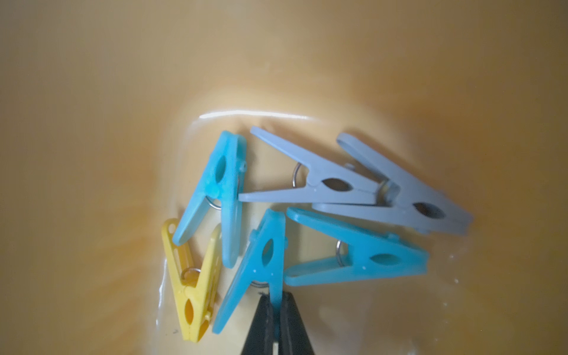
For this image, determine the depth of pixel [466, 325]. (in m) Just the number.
0.075

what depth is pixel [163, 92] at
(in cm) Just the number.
7.8

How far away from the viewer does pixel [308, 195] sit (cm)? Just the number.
7.9

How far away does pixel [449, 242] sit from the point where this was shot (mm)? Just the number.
81

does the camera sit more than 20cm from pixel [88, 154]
no

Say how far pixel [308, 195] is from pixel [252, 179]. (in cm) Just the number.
2.8

